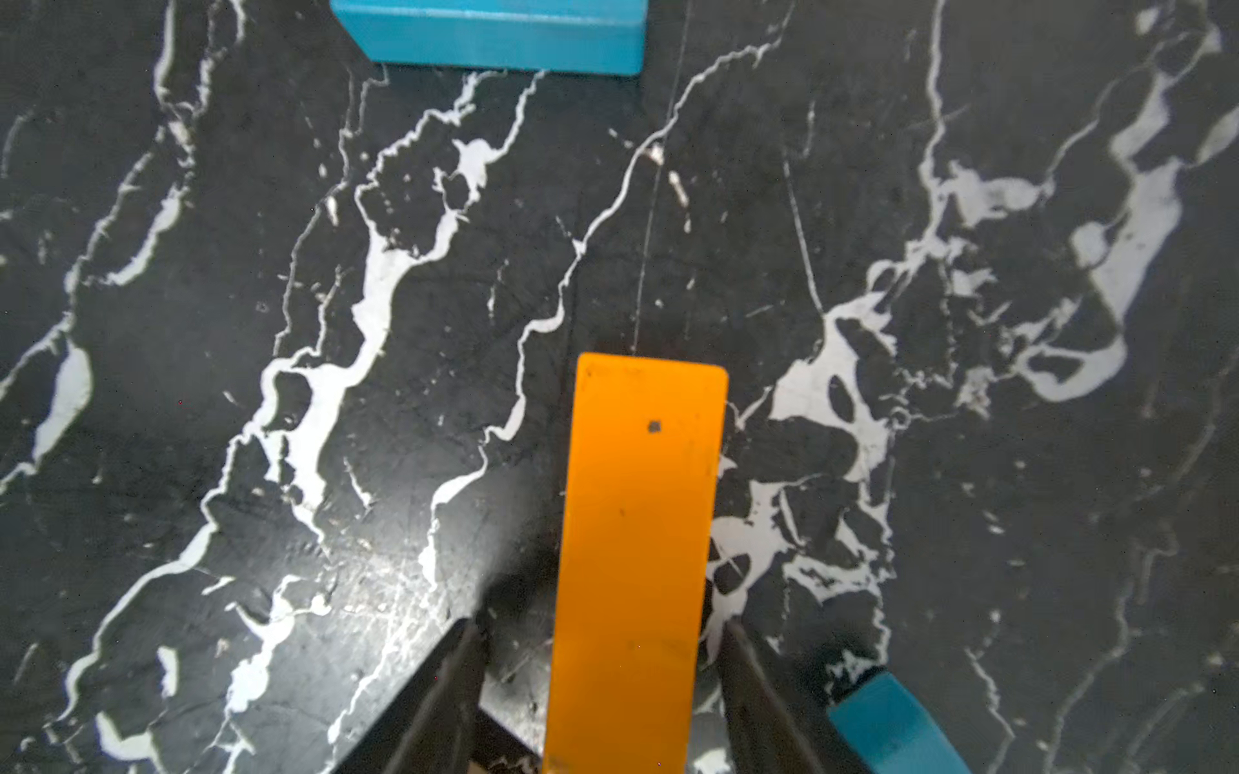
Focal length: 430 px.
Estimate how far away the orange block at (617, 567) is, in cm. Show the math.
Actual size ~ 2.7 cm
Edge pixels: (560, 562), (704, 576)
Size in the image = sqrt((704 - 560)**2 + (576 - 562)**2) = 145 px
Distance from the camera = focal length * actual size / size in the image = 430 * 2.7 / 145 = 8.0 cm
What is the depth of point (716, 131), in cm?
9.2
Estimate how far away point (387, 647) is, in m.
0.098
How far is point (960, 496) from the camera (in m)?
0.094
